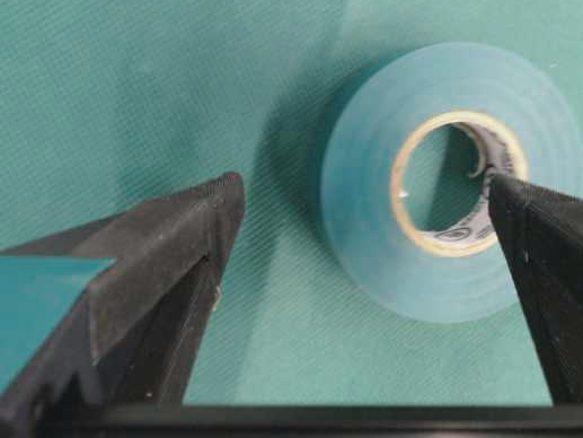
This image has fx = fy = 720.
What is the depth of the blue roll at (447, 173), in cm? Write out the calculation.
Physical size: about 7.0 cm
Opposite edges: (372, 297), (519, 57)
Size in pixels = sqrt((519 - 372)^2 + (297 - 57)^2) = 281 px
Distance = focal length * physical size / size in pixels = 720 * 7.0 / 281 = 17.9 cm
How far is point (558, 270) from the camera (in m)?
0.131
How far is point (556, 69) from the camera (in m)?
0.202
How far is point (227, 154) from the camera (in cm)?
18.0
